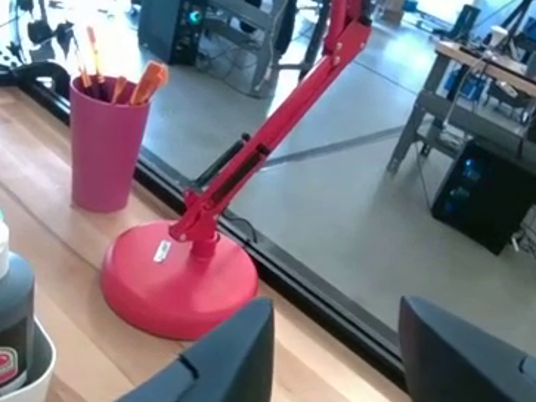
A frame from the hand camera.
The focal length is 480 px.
1. Should the gripper head left in the camera's view if it wants to get sideways closer to the red cup at [108, 124]?
1) yes
2) no
1
2. Sharing only one half of the picture, right or left, which half would mostly leave out the red cup at [108, 124]?
1) left
2) right
2
